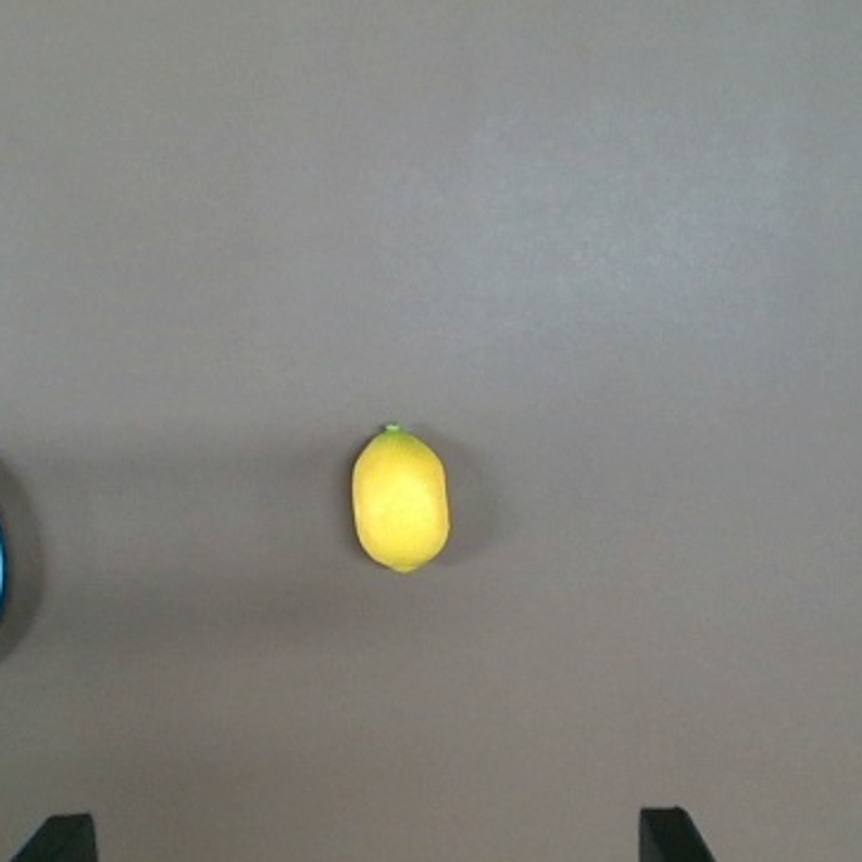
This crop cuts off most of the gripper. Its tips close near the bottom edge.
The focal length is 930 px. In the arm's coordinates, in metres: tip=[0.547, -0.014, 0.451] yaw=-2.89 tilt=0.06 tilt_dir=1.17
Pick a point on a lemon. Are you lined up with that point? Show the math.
Lemon: pixel (396, 472)
Spot straight below the gripper: (430, 479)
Offset right in the picture ≈ -0.020 m
Offset up in the picture ≈ 0.004 m
Picture right, in the arm's axes = (cos(yaw), sin(yaw)) = (cos(-2.89), sin(-2.89)) = (-0.969, -0.249)
Picture up, in the arm's axes = (-sin(yaw), cos(yaw)) = (0.249, -0.969)
Move = offset right * picture right + offset up * picture up = -0.020 * (-0.969, -0.249) + 0.004 * (0.249, -0.969) = (0.020, 0.001) m
Goal = tip + move = (0.547, -0.014) + (0.020, 0.001) = (0.567, -0.013) m
Distance to move = sqrt(0.020^2 + 0.001^2) = 0.02002 m
Lined up (within 0.02 m)? 0.02002 >= 0.02, so no
